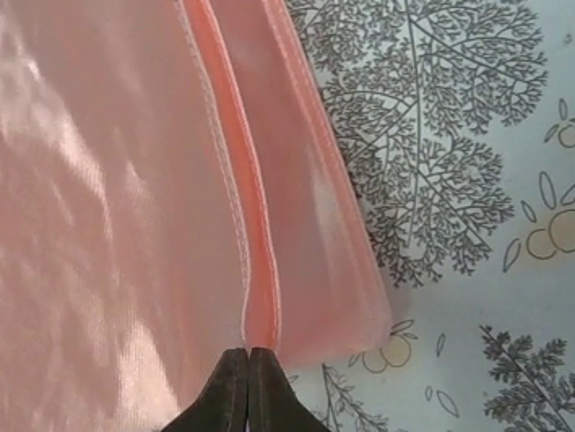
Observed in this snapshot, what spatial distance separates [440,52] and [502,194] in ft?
0.14

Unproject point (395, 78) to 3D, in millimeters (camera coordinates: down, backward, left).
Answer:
(-39, -192, -31)

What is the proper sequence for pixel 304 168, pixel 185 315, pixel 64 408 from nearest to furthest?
pixel 304 168, pixel 185 315, pixel 64 408

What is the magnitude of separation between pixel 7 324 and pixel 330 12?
18.1 centimetres

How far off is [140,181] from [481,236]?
11.9 centimetres

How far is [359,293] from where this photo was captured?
194 mm

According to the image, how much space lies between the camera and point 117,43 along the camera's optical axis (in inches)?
9.11

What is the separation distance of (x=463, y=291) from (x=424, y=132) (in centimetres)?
4.7

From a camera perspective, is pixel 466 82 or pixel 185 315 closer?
pixel 466 82

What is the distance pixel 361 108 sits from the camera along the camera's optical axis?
197 millimetres

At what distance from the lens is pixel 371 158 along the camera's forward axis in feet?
0.64

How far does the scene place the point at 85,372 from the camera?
0.24m

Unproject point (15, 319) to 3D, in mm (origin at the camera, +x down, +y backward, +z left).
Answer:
(43, -261, 115)

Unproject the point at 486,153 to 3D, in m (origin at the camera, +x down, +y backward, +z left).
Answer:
(-0.017, -0.181, -0.055)

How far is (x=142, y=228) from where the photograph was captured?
0.758 ft

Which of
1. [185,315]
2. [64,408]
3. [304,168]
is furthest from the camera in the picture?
[64,408]

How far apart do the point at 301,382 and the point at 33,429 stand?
0.13 metres

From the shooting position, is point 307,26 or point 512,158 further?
point 307,26

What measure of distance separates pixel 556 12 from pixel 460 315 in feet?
0.28

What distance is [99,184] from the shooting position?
0.24 meters

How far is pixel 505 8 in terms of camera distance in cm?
17.8

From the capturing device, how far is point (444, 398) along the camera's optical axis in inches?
7.44

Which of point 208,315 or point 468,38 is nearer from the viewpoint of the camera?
point 468,38
